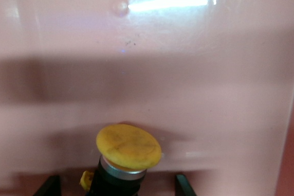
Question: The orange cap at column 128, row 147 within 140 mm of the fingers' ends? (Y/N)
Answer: Y.

